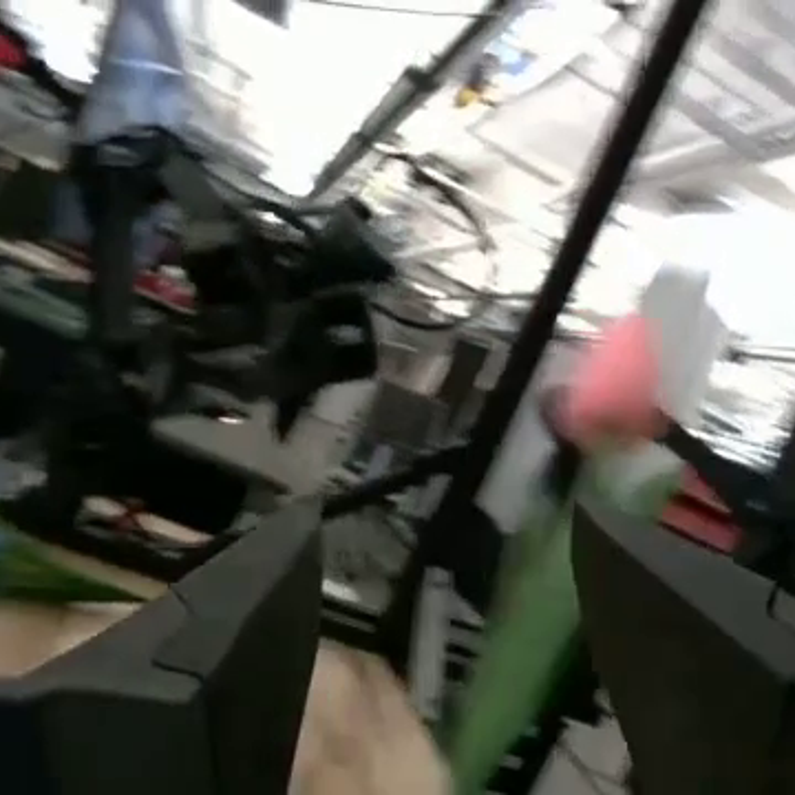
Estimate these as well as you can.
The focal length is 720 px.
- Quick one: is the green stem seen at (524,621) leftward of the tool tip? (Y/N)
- N.
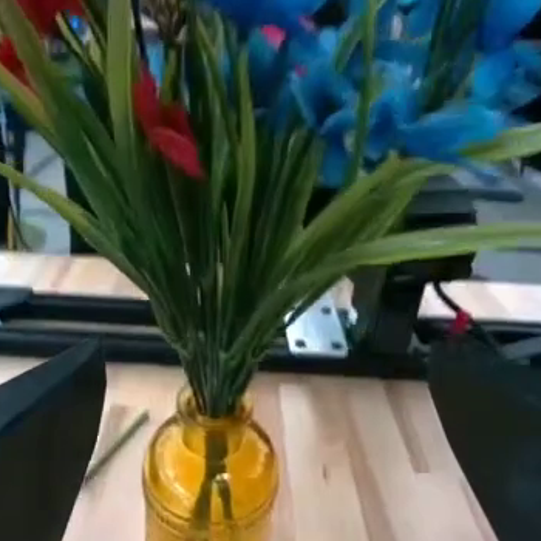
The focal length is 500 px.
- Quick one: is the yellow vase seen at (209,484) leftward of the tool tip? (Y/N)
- Y.
